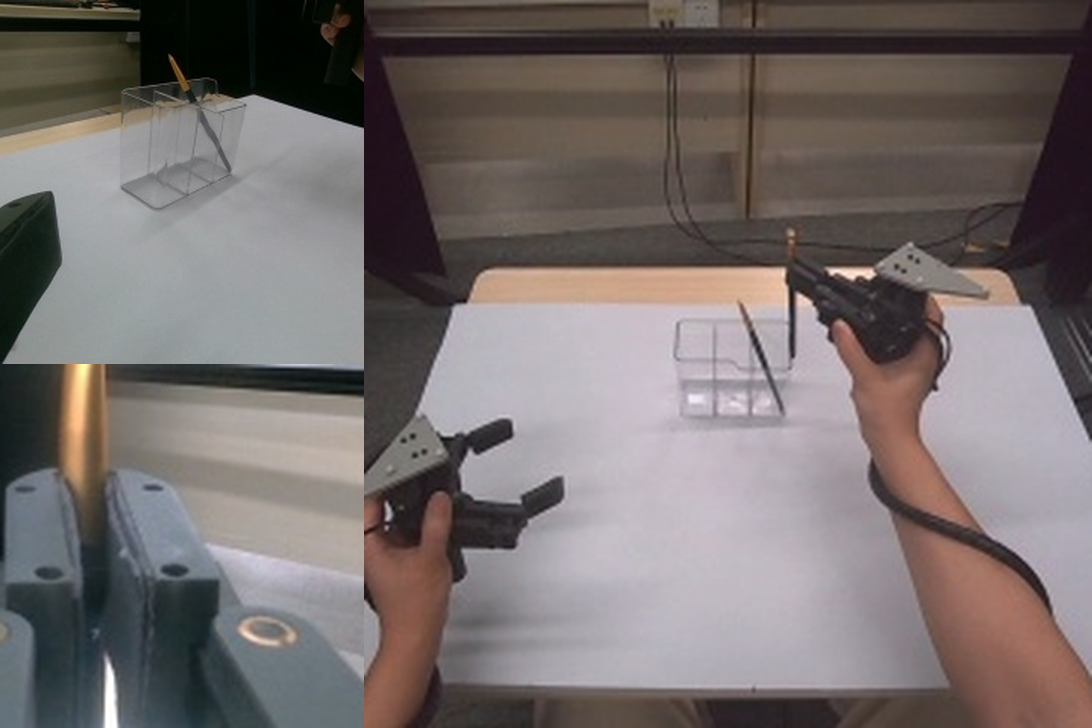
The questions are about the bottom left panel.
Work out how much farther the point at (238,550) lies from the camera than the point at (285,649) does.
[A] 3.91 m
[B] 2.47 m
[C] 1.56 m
[C]
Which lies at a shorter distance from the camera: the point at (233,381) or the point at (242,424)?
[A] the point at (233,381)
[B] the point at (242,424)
[A]
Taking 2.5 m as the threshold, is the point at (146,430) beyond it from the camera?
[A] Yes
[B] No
[B]
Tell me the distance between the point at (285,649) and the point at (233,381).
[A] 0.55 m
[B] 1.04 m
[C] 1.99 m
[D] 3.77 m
[B]
